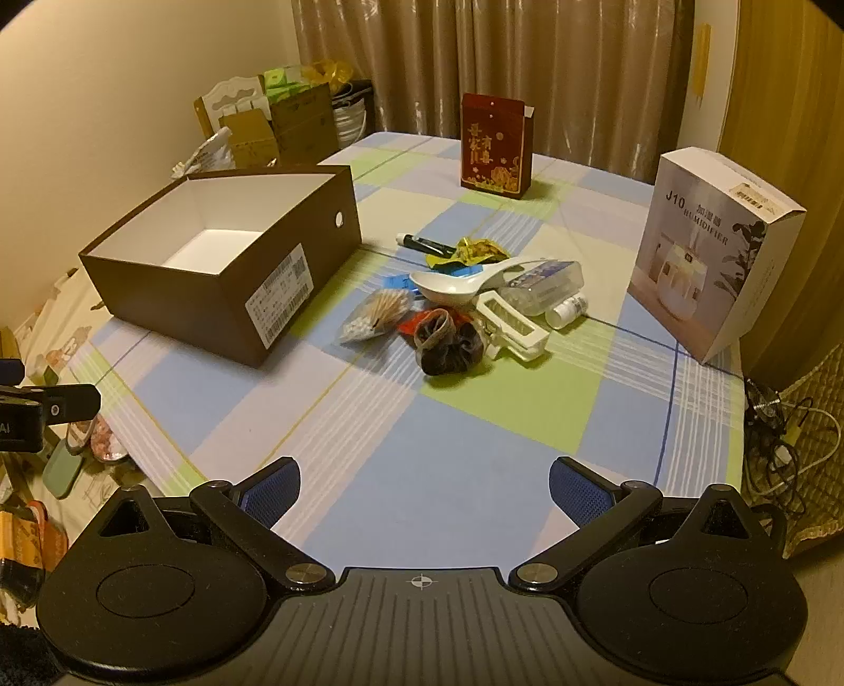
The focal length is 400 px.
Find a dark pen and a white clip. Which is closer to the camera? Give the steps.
Dark pen: pixel (424, 243), depth ≈ 50.4 cm
White clip: pixel (509, 327), depth ≈ 37.0 cm
Compare the depths: 37.0 < 50.4
Closer: white clip
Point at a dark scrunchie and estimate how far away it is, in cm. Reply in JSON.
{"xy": [449, 346], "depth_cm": 34.0}
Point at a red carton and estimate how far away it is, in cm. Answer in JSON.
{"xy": [496, 148], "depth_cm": 54.3}
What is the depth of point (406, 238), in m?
0.510
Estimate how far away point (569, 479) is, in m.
0.113
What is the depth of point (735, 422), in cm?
30.2
